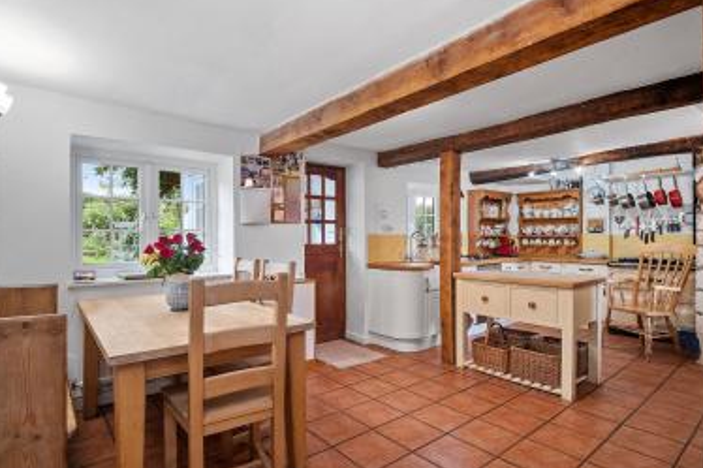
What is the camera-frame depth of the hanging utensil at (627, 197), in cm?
520.7
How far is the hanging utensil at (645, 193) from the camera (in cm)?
500.8
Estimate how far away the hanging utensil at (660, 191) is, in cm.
493.8
